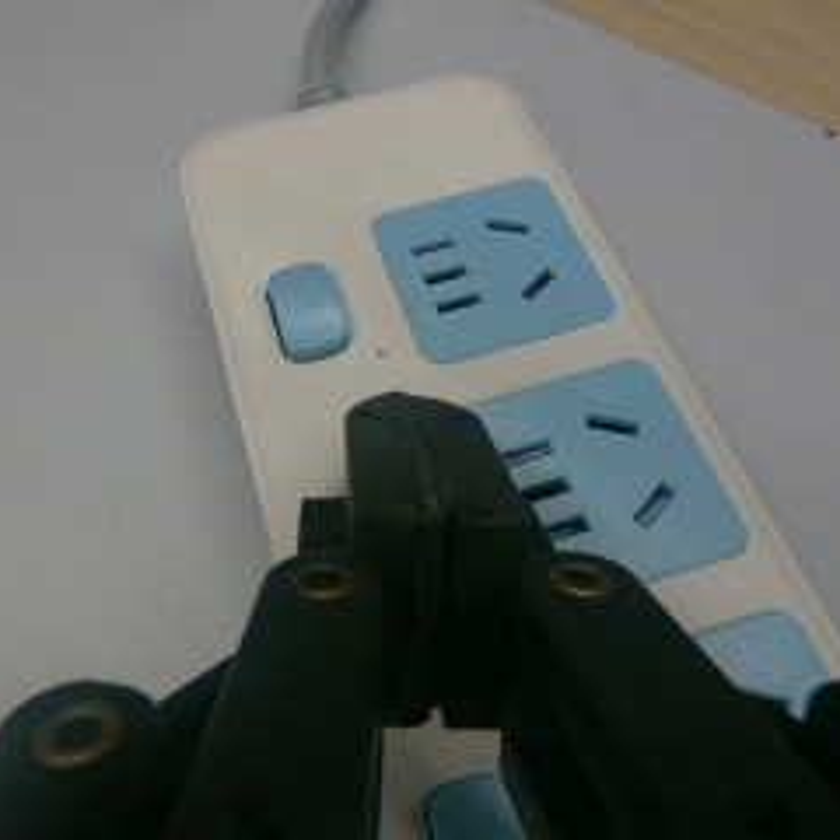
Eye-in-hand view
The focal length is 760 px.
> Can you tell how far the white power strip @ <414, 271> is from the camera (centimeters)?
13.2 centimeters
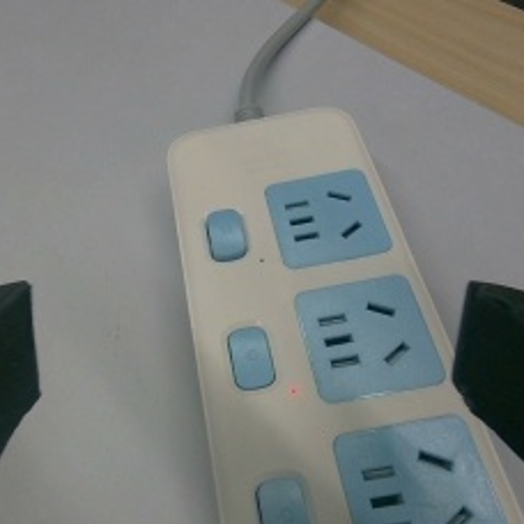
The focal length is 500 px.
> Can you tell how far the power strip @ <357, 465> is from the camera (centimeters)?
12.3 centimeters
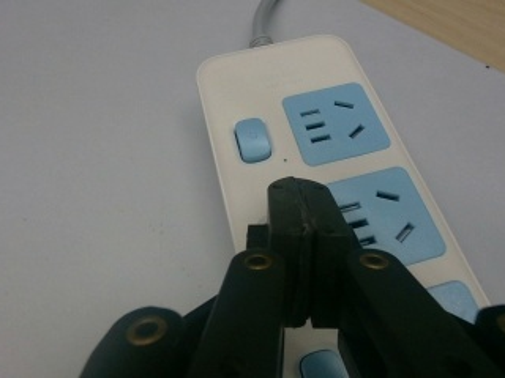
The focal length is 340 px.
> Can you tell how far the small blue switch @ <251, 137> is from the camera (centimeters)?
12.8 centimeters
